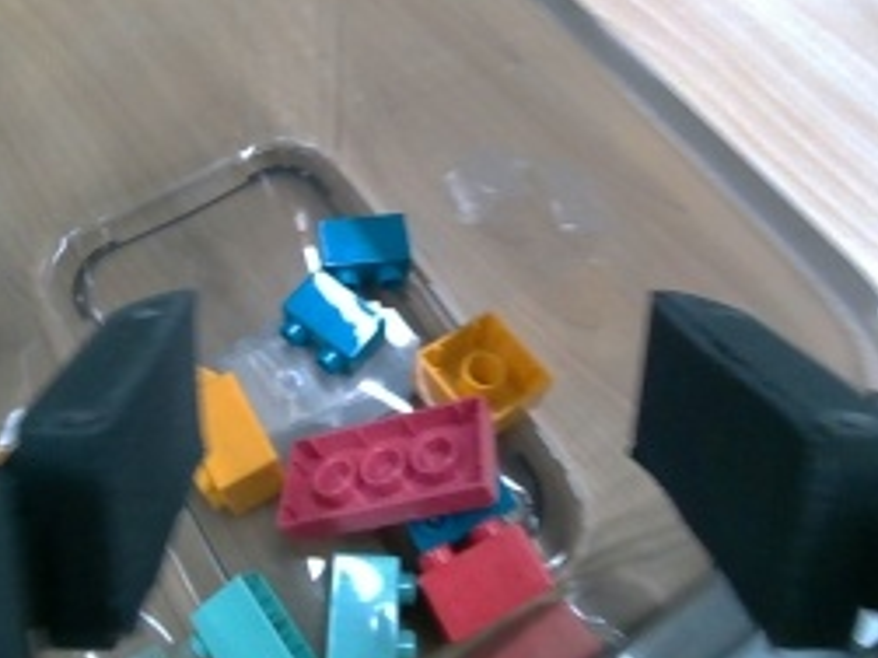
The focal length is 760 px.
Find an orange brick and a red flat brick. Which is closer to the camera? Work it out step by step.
Orange brick: at (480, 365), depth: about 24.4 cm
Red flat brick: at (390, 467), depth: about 22.1 cm
Comparison: 22.1 < 24.4
Closer: red flat brick
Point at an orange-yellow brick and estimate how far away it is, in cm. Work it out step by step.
Location: (232, 442)
Endpoints: (239, 383), (239, 512)
Span in pixels = 512 - 383 = 129 px
True span: about 4.0 cm
Depth = focal length * true span / span in pixels = 760 * 4.0 / 129 = 23.6 cm
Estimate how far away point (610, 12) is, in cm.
35.1
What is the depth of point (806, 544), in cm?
6.8
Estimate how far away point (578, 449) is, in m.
0.25
